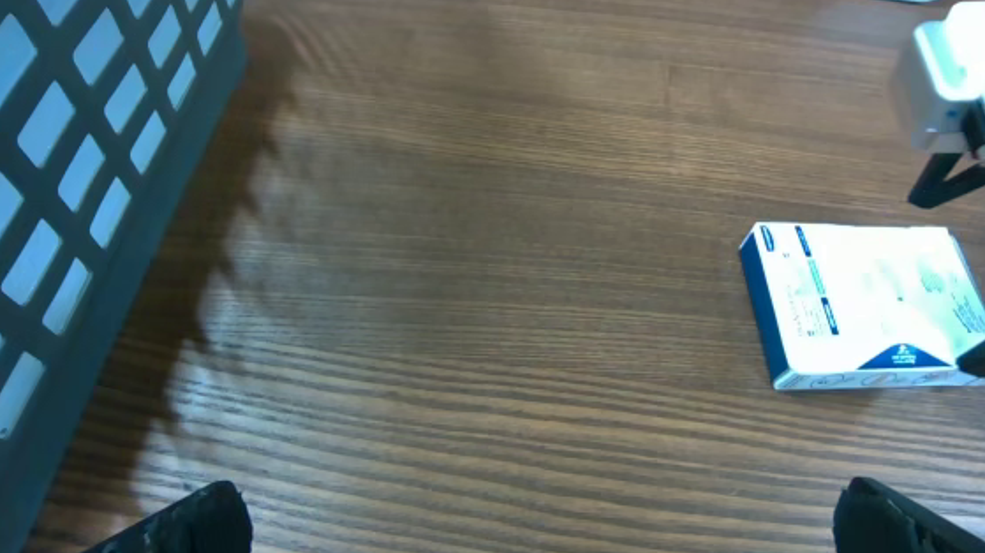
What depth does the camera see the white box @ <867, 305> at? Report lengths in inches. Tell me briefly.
The camera is separated from the white box @ <867, 305> by 10.4in.

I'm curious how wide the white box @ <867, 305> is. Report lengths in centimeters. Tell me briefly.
The white box @ <867, 305> is approximately 10.9cm in width.

